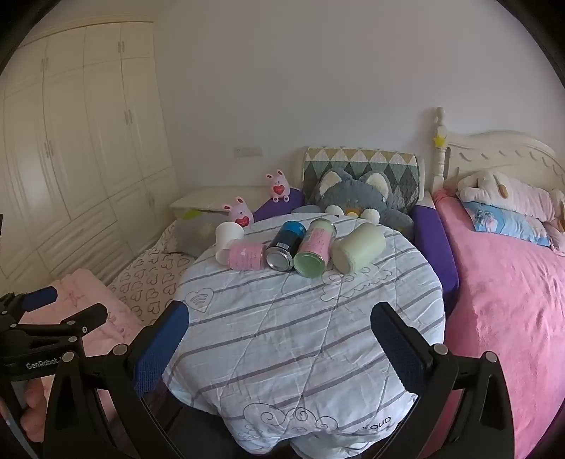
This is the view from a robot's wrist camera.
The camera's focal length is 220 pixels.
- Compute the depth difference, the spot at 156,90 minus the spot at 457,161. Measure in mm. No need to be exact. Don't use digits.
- Six hundred sixteen millimetres
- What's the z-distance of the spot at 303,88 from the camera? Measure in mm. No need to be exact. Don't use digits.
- One thousand ninety-five millimetres
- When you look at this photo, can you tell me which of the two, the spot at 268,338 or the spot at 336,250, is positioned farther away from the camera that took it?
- The spot at 336,250
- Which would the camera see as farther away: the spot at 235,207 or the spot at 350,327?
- The spot at 235,207
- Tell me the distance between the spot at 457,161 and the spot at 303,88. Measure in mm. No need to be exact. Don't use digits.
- One thousand seventeen millimetres
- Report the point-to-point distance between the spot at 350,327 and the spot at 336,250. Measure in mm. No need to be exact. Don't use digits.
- One hundred fifty-one millimetres
